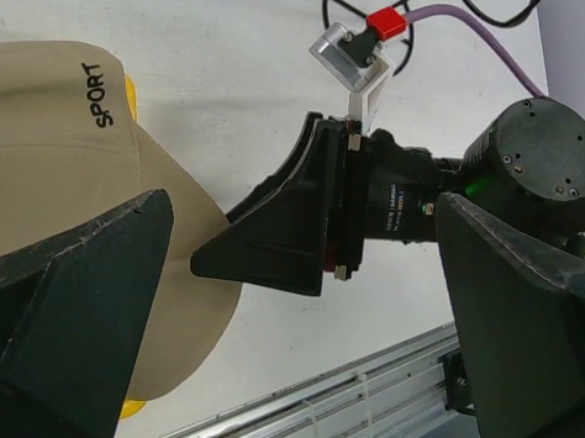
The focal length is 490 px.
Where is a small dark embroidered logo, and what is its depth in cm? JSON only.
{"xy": [96, 94], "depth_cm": 29.5}
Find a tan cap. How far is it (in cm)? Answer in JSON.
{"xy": [41, 149], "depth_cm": 27.1}
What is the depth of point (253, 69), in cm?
48.9
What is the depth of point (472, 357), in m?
0.115
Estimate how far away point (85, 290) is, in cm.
9.8
